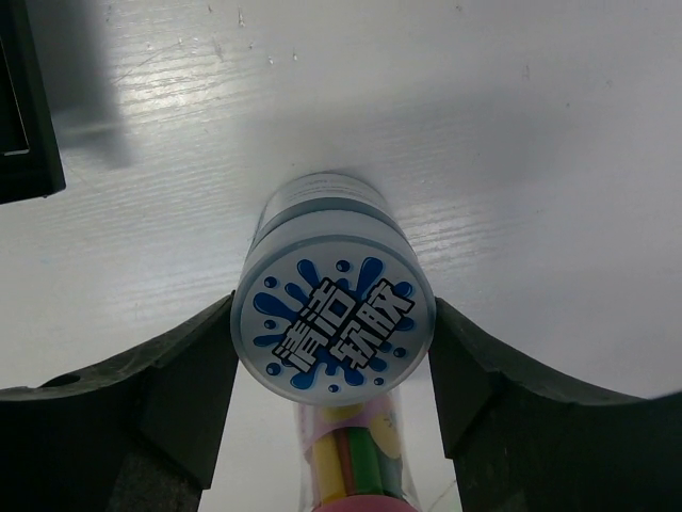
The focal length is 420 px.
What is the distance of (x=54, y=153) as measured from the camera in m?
0.14

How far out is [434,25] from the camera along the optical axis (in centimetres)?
16.1

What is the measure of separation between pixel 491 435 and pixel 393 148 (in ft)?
0.42

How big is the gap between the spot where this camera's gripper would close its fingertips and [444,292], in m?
0.08

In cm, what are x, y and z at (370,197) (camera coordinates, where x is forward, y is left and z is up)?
(16.5, -0.8, 2.2)

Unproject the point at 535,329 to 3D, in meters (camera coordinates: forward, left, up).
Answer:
(0.225, -0.100, -0.041)

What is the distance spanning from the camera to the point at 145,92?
16.2cm

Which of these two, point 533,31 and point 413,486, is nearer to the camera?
point 533,31

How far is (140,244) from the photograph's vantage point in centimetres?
18.7

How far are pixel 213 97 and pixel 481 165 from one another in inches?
4.59

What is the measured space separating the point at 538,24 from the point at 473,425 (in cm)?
15.5

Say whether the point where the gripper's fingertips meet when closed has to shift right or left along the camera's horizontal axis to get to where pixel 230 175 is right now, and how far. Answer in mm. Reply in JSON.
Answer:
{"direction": "left", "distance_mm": 45}

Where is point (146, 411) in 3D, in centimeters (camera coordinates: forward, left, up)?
(7.9, 3.9, -3.0)

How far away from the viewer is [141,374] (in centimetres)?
7.9

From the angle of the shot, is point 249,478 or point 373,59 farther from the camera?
point 249,478

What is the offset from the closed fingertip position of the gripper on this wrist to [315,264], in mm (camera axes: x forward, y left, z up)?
(-30, 4, 16)

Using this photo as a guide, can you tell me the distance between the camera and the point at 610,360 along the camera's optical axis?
23.8cm

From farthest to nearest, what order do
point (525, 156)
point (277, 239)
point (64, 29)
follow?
point (525, 156) > point (64, 29) > point (277, 239)

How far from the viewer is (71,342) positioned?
0.20 m

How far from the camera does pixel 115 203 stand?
178mm

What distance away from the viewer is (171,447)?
0.09 metres

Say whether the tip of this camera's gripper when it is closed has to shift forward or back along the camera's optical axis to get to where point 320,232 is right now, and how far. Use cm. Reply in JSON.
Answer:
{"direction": "back", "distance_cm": 2.9}

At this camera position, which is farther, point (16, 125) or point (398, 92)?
point (398, 92)

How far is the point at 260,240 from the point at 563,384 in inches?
3.75

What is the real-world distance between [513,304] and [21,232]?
233 millimetres

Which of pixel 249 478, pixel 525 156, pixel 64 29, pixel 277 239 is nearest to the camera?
pixel 277 239

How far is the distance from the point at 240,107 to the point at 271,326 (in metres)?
0.09
